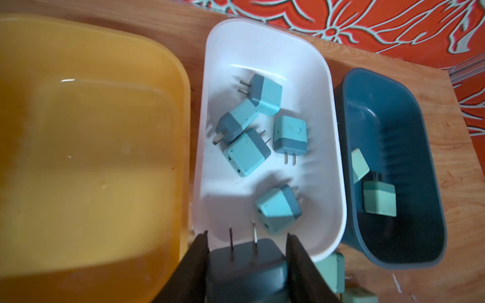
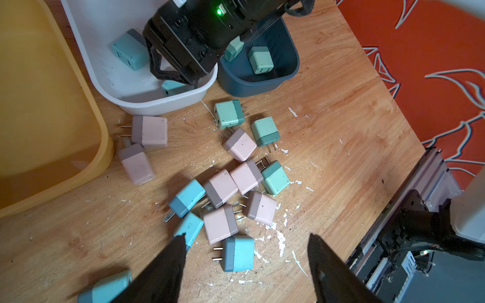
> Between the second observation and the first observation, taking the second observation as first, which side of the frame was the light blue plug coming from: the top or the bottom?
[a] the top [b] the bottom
b
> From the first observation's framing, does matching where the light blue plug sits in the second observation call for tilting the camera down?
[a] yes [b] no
b
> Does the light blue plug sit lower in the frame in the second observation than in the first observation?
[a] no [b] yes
b
